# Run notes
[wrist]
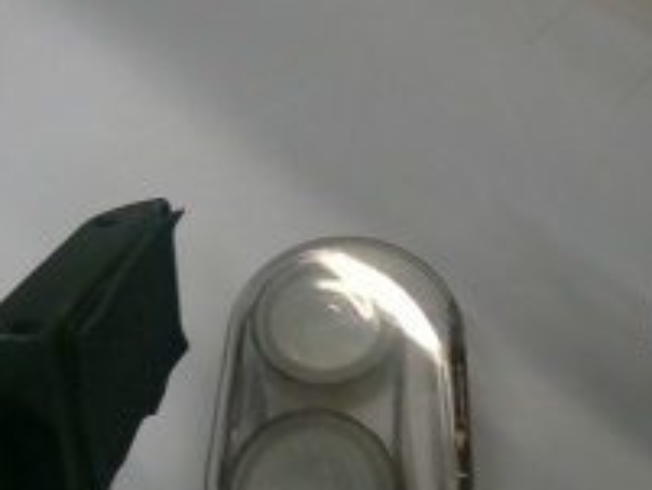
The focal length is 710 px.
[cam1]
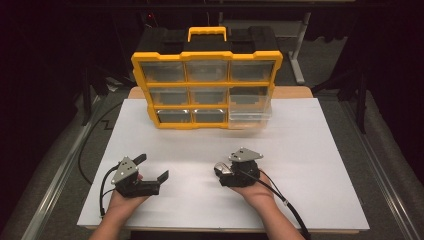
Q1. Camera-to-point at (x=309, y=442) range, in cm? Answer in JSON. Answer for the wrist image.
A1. {"result_cm": 11.0}

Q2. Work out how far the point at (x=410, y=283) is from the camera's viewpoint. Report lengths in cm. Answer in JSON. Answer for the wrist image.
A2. {"result_cm": 12.6}

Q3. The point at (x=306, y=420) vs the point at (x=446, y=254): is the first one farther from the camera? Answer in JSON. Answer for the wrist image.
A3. {"result": false}

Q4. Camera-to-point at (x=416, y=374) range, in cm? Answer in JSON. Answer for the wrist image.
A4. {"result_cm": 11.5}

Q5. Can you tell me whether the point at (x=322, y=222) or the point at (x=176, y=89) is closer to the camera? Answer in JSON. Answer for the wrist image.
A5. {"result": "point at (x=322, y=222)"}

